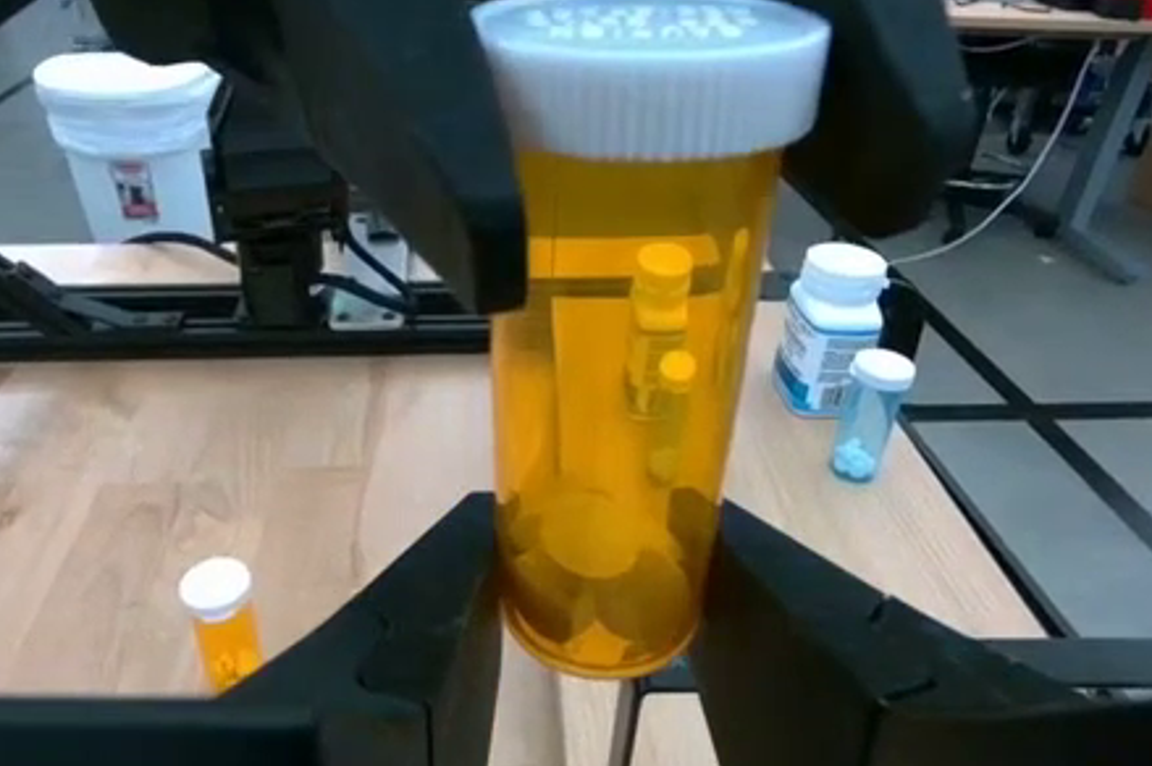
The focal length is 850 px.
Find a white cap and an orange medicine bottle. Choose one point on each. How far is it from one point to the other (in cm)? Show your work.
White cap: pixel (646, 72), depth: about 5.5 cm
Orange medicine bottle: pixel (216, 586), depth: about 32.3 cm
Offset in the image plane: about 15.5 cm
Depth offset = 32.3 - 5.5 = 26.8 cm
Distance = sqrt(offset in the image plane^2 + depth offset^2) = sqrt(15.5^2 + 26.8^2) = 31.0 cm
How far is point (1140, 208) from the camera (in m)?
3.143
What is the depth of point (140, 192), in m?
2.218
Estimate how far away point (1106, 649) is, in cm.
15.7
